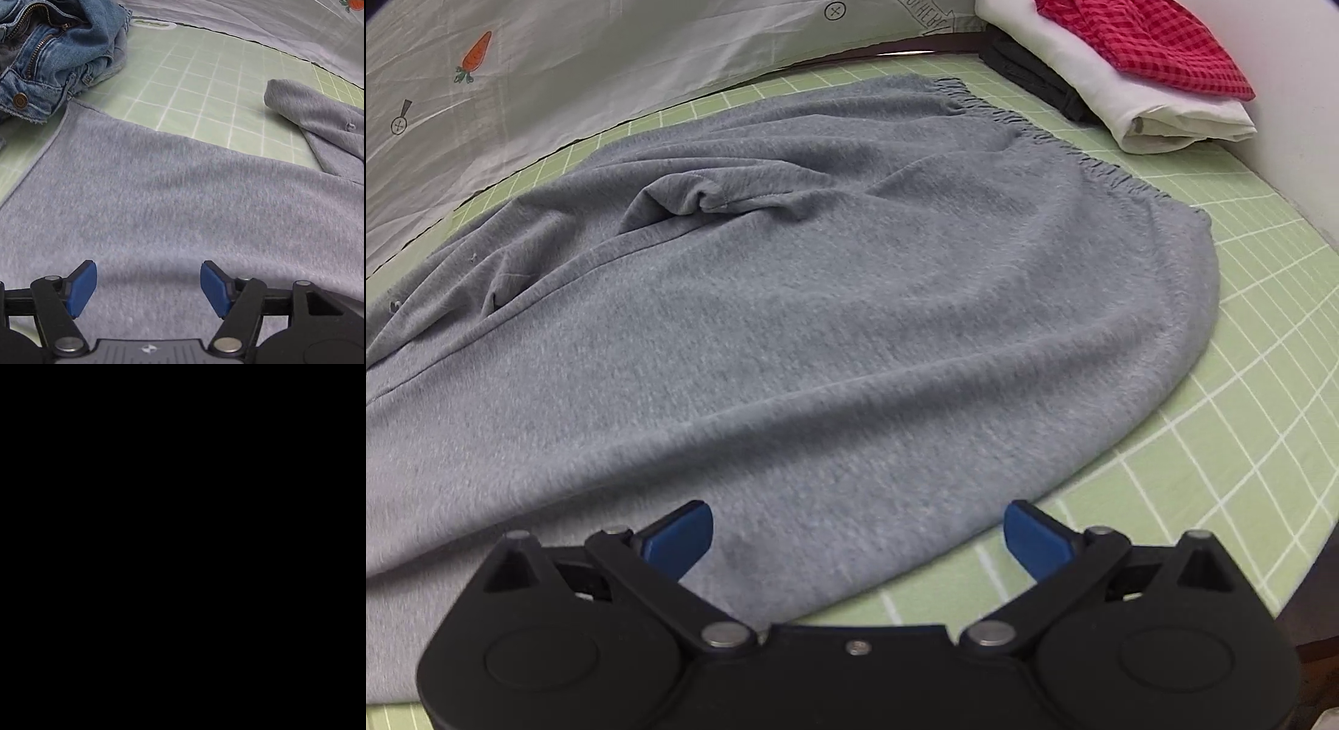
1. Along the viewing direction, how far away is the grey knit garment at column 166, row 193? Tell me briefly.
Close to 23.8 centimeters.
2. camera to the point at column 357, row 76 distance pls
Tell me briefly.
49.0 centimeters from the camera.
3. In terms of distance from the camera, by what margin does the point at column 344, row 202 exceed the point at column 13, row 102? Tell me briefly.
About 3.5 centimeters further away.
